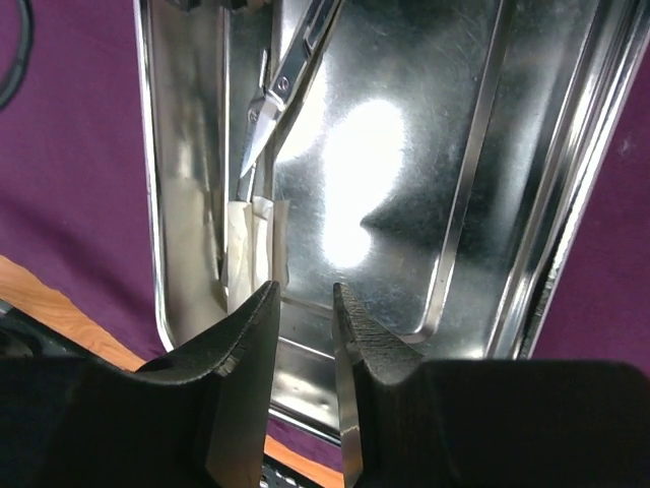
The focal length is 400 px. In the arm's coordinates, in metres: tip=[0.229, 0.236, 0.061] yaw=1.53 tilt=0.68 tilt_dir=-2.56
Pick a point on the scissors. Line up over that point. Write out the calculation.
Scissors: pixel (269, 104)
Going straight down, the gripper lands at: (349, 254)
Offset right in the image ≈ -0.041 m
Offset up in the image ≈ 0.068 m
Image right, in the arm's axes = (cos(yaw), sin(yaw)) = (cos(1.53), sin(1.53)) = (0.041, 0.999)
Image up, in the arm's axes = (-sin(yaw), cos(yaw)) = (-0.999, 0.041)
Move = offset right × image right + offset up × image up = -0.041 × (0.041, 0.999) + 0.068 × (-0.999, 0.041) = (-0.070, -0.038) m
Goal = tip + move = (0.229, 0.236) + (-0.070, -0.038) = (0.159, 0.198) m
Distance to move = √((-0.070)² + (-0.038)²) = 0.080 m
Lined up before the move (within 0.02 m)? 0.080 ≥ 0.02, so no
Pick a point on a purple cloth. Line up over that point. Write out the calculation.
Purple cloth: pixel (73, 183)
Going straight down, the gripper lands at: (349, 254)
Offset right in the image ≈ -0.196 m
Offset up in the image ≈ 0.019 m
Image right, in the arm's axes = (cos(yaw), sin(yaw)) = (cos(1.53), sin(1.53)) = (0.041, 0.999)
Image up, in the arm's axes = (-sin(yaw), cos(yaw)) = (-0.999, 0.041)
Move = offset right × image right + offset up × image up = -0.196 × (0.041, 0.999) + 0.019 × (-0.999, 0.041) = (-0.027, -0.195) m
Goal = tip + move = (0.229, 0.236) + (-0.027, -0.195) = (0.202, 0.041) m
Distance to move = √((-0.027)² + (-0.195)²) = 0.197 m
Lined up before the move (within 0.02 m)? 0.197 ≥ 0.02, so no
